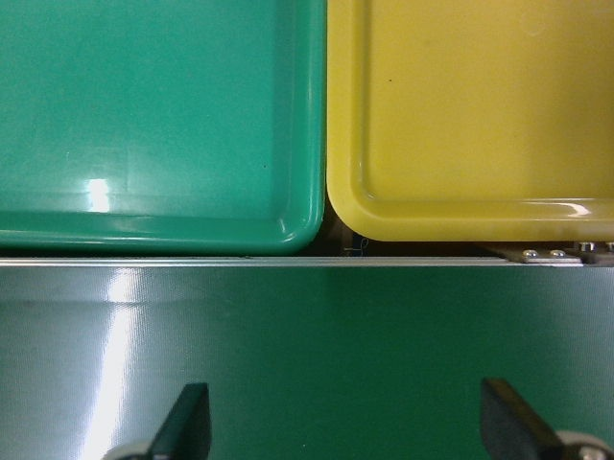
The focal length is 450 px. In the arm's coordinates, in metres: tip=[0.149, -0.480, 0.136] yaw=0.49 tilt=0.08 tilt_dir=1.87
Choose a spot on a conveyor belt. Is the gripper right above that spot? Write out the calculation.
Conveyor belt: at (308, 325)
Spot straight below the gripper: (330, 336)
Error right in the image ≈ -0.011 m
Error up in the image ≈ 0.006 m
Image right, in the arm's axes = (cos(yaw), sin(yaw)) = (cos(0.49), sin(0.49)) = (0.882, 0.471)
Image up, in the arm's axes = (-sin(yaw), cos(yaw)) = (-0.471, 0.882)
Move = error right × image right + error up × image up = -0.011 × (0.882, 0.471) + 0.006 × (-0.471, 0.882) = (-0.013, 0.000) m
Target = tip + move = (0.149, -0.480) + (-0.013, 0.000) = (0.136, -0.480) m
Length of the move = √((-0.013)² + 0.000²) = 0.013 m
Lined up (within 0.02 m)? 0.013 < 0.02, so yes
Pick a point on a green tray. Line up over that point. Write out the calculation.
Green tray: at (154, 95)
Spot straight below the gripper: (330, 336)
Error right in the image ≈ -0.105 m
Error up in the image ≈ 0.141 m
Image right, in the arm's axes = (cos(yaw), sin(yaw)) = (cos(0.49), sin(0.49)) = (0.882, 0.471)
Image up, in the arm's axes = (-sin(yaw), cos(yaw)) = (-0.471, 0.882)
Move = error right × image right + error up × image up = -0.105 × (0.882, 0.471) + 0.141 × (-0.471, 0.882) = (-0.159, 0.075) m
Target = tip + move = (0.149, -0.480) + (-0.159, 0.075) = (-0.010, -0.405) m
Length of the move = √((-0.159)² + 0.075²) = 0.176 m
Lined up before the move (within 0.02 m)? 0.176 ≥ 0.02, so no
